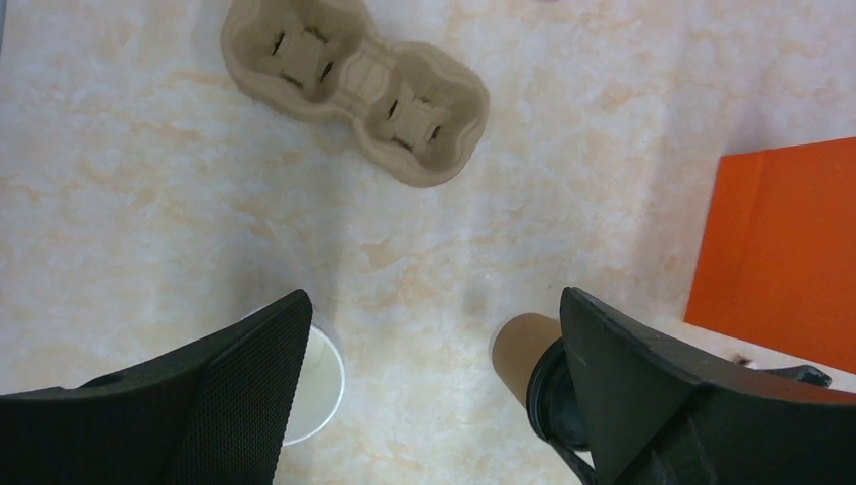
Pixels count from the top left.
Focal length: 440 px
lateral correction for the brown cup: right
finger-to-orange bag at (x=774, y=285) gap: 18 inches
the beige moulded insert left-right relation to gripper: left
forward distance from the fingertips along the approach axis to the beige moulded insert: 11 inches
